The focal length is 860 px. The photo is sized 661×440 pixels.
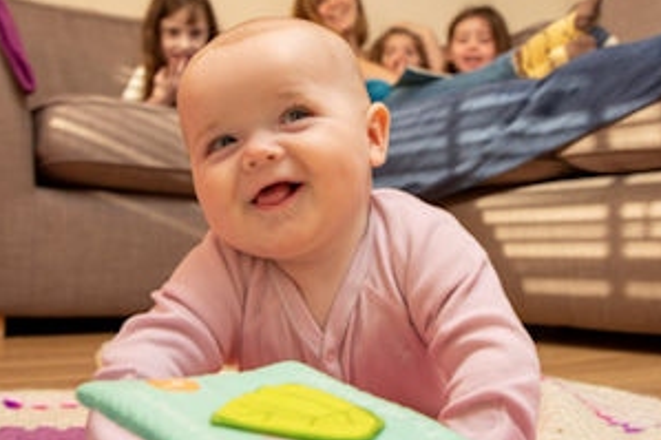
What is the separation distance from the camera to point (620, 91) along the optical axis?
1429mm

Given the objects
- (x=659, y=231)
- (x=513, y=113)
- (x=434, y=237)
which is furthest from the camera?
(x=513, y=113)

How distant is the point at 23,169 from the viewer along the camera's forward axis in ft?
5.85

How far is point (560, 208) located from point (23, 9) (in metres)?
1.54

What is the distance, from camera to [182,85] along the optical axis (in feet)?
2.07

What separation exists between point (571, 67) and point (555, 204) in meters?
0.26

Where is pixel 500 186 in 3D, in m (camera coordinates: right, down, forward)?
(0.34, -0.07, 1.71)

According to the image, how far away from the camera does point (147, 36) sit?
7.90ft

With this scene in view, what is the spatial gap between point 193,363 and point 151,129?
130cm

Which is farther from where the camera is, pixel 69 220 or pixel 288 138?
pixel 69 220

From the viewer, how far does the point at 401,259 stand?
647 mm

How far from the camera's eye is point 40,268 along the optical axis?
178cm

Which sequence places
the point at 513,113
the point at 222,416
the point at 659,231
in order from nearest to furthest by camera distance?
the point at 222,416 < the point at 659,231 < the point at 513,113

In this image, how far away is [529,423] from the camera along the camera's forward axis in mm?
530

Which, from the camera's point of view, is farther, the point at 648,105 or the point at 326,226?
the point at 648,105

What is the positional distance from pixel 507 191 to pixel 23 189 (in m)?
0.98

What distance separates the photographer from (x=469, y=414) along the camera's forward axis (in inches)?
20.9

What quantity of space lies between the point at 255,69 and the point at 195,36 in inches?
73.3

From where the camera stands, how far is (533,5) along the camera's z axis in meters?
3.83

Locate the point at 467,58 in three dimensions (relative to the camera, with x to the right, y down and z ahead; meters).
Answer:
(0.43, -0.50, 2.61)

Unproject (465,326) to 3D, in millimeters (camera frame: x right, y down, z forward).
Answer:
(91, 71, 581)

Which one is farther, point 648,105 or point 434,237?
point 648,105

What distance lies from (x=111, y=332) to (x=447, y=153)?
0.83 m
